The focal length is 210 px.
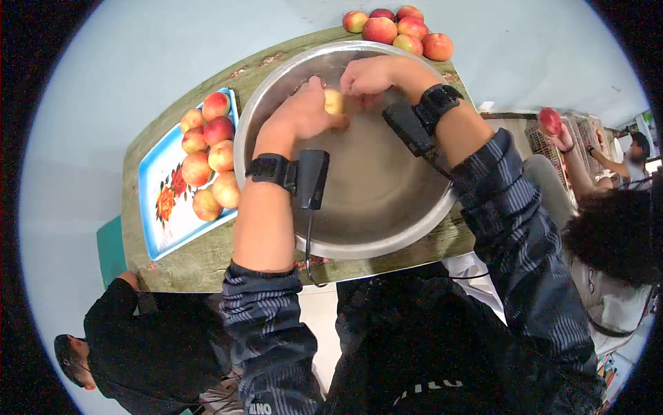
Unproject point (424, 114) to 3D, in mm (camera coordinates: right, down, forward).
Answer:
(96, -123, 215)

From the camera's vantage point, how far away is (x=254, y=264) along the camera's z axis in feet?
0.708

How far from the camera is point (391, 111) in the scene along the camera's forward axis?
0.775ft

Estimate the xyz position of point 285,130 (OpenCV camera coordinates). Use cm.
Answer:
(-7.3, -11.4, 24.7)

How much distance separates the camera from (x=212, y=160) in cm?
34.3

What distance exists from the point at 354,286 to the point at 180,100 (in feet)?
2.506

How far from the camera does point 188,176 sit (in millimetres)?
345

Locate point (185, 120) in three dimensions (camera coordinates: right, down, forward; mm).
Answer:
(-380, -239, 363)

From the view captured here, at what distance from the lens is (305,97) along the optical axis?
0.276 meters

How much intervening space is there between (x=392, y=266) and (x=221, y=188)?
0.331 m

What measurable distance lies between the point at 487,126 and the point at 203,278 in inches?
23.11

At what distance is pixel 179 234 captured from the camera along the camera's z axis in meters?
0.415

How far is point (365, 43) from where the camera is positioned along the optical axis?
0.252m

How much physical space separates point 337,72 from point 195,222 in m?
0.436

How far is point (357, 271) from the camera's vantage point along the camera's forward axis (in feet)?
1.185

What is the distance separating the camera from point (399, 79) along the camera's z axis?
0.746 feet
